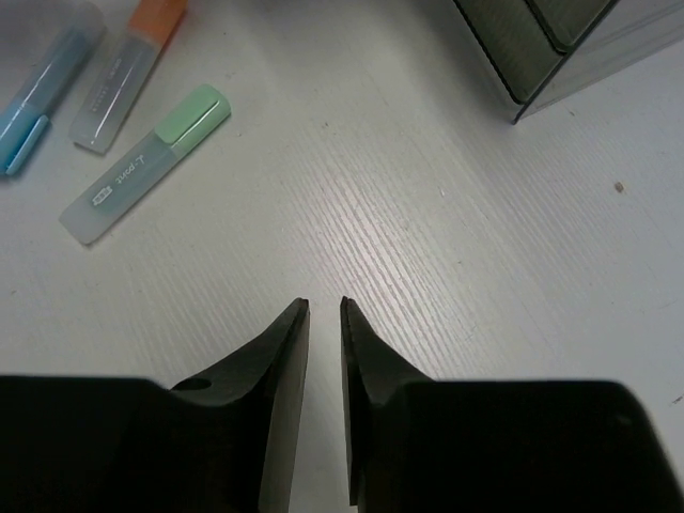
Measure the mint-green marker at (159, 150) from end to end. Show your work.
Physical size ≈ 11.9 cm
Edges: (71, 233), (221, 93)
Size in pixels = √((221 - 71)² + (233 - 93)²) = 205 px
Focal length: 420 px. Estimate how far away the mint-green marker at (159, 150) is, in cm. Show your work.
Distance from the camera = focal length × physical size / size in pixels = 420 × 11.9 / 205 = 24.4 cm
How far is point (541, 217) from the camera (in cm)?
25.4
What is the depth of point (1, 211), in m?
0.245
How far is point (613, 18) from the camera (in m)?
0.187
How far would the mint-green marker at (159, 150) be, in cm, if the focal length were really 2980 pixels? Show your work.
Distance from the camera = focal length × physical size / size in pixels = 2980 × 11.9 / 205 = 173.0 cm
